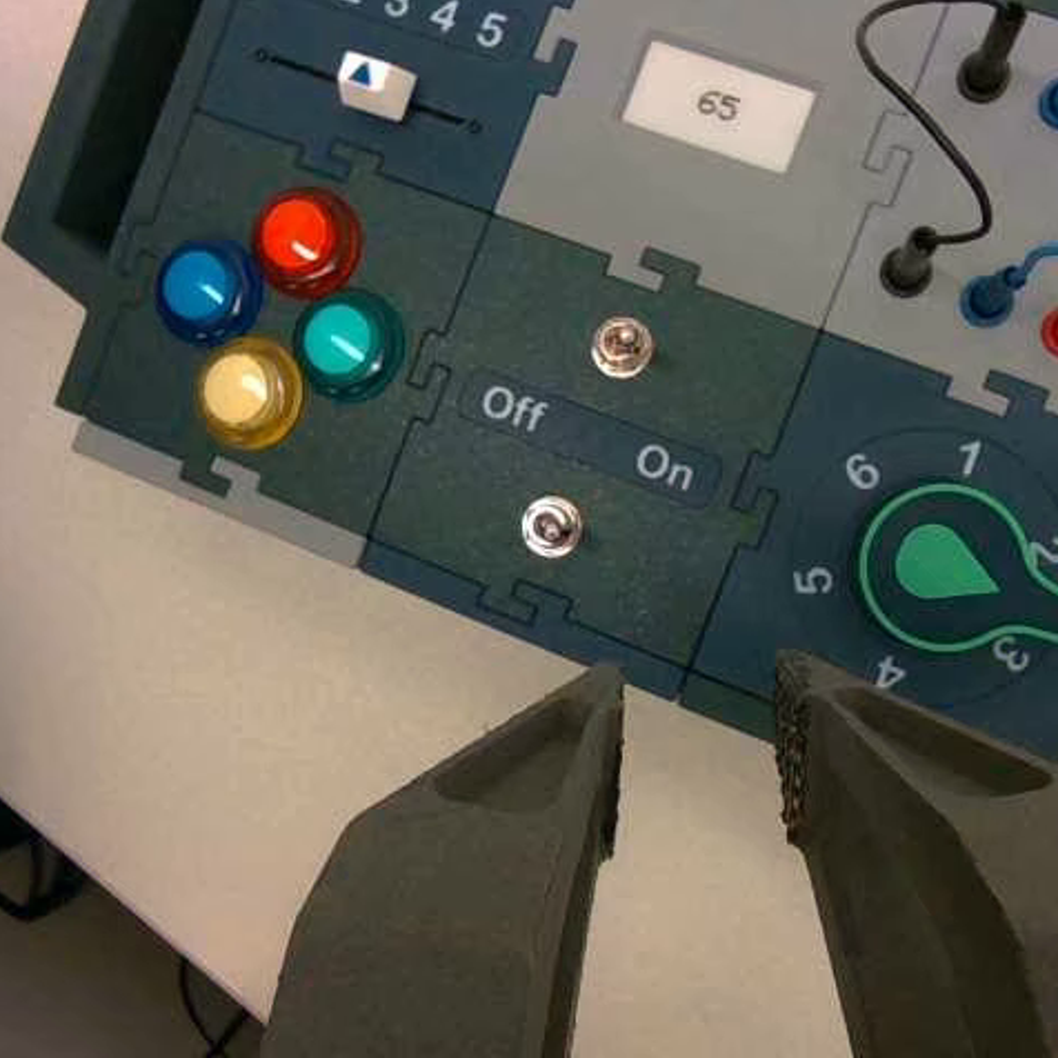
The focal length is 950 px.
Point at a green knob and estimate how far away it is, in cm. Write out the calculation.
Position in the image: (967, 572)
Opposite edges: (989, 496), (989, 643)
Size in the image = 643 - 496 = 147 px
Actual size ~ 3.9 cm
Distance from the camera = focal length * actual size / size in the image = 950 * 3.9 / 147 = 25.2 cm
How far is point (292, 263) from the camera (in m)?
0.27
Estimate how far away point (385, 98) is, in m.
0.26
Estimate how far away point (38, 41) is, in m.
0.36
